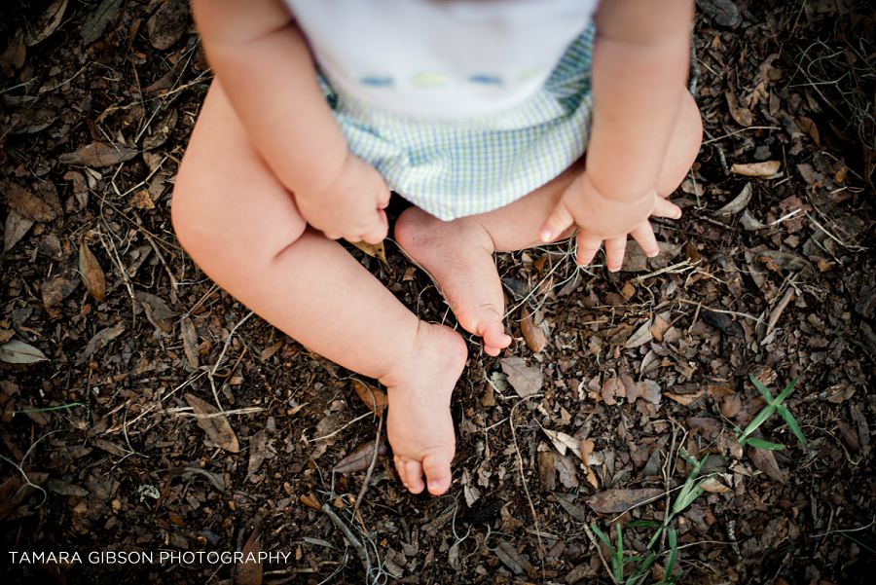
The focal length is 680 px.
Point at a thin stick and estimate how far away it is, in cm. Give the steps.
Position in the image: (528, 490)
Edges: (514, 406), (543, 579)
Span in pixels = sqrt((543 - 514)**2 + (579 - 406)**2) = 175 px
Real span ~ 12.2 cm
Distance = focal length * real span / span in pixels = 680 * 12.2 / 175 = 47.4 cm
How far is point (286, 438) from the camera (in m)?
0.483
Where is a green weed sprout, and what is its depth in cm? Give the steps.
Position in the image: (768, 414)
Edges: (758, 448), (797, 376)
Span in pixels = sqrt((797 - 758)**2 + (448 - 376)**2) = 82 px
Real span ~ 5.7 cm
Distance = focal length * real span / span in pixels = 680 * 5.7 / 82 = 47.3 cm
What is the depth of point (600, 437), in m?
0.486
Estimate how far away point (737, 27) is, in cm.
51.8
